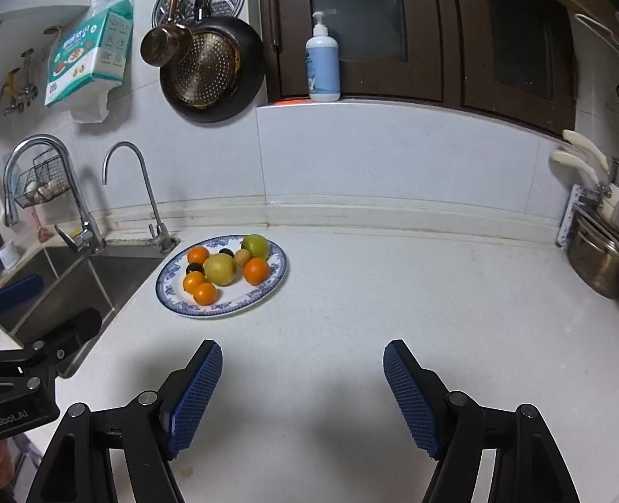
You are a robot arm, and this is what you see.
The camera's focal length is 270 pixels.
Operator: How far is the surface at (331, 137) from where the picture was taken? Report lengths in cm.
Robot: 47 centimetres
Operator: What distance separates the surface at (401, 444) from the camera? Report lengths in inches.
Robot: 7 inches
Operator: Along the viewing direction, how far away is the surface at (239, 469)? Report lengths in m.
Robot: 0.18 metres
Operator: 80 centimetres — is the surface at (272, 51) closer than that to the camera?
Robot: Yes
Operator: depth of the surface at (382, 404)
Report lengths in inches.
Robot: 9 inches
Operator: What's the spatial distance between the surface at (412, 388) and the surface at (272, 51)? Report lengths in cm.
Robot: 59 centimetres
